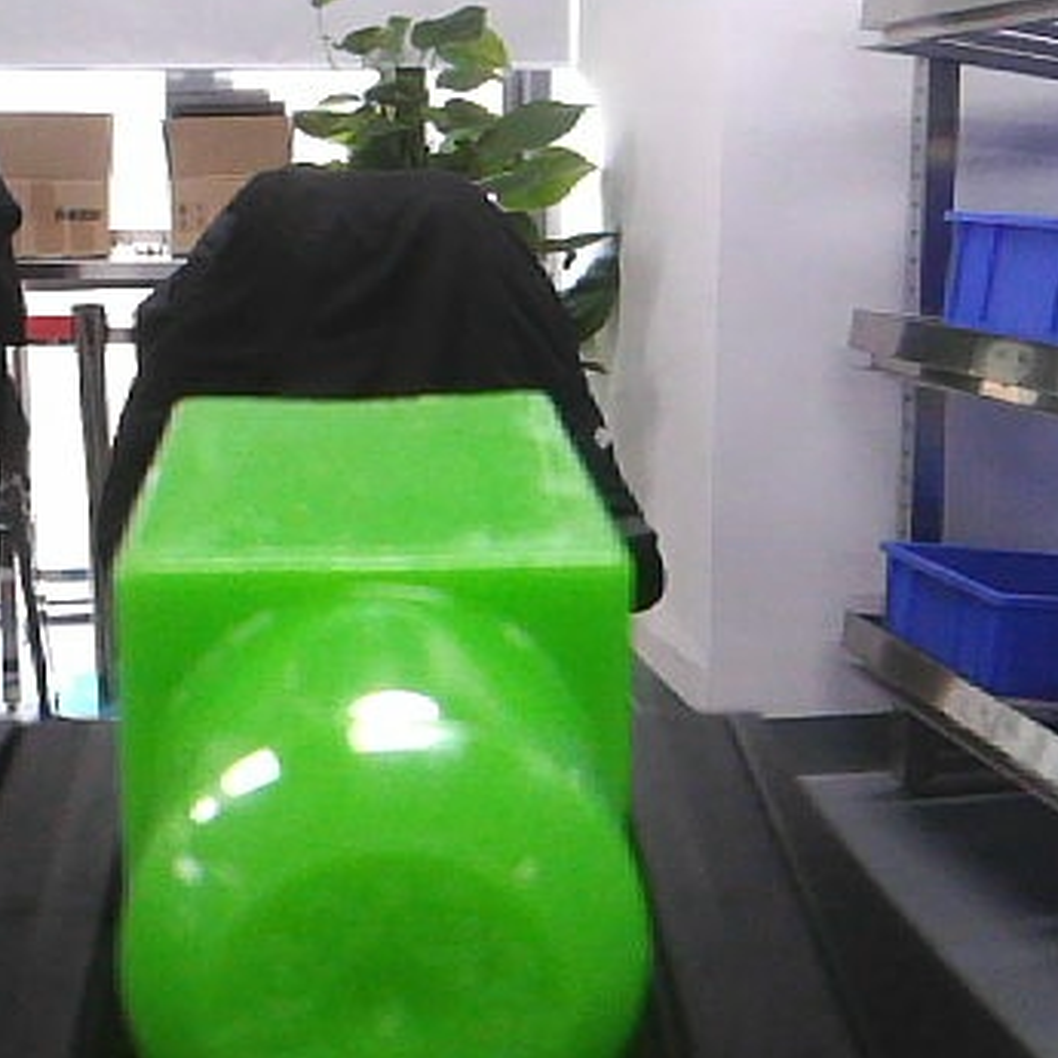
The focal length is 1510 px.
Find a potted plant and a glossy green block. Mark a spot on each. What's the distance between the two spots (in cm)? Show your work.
Potted plant: pixel (418, 121), depth ≈ 286.3 cm
Glossy green block: pixel (384, 924), depth ≈ 8.0 cm
Gap across the image ≈ 54.2 cm
Depth gap = 286.3 - 8.0 = 278.3 cm
Distance = √(gap across the image² + depth gap²) = √(54.2² + 278.3²) = 283.5 cm
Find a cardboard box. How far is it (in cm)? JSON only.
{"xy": [56, 157], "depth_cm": 275.1}
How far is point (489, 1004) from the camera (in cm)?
8.1
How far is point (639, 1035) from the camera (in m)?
0.085
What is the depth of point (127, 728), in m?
0.093
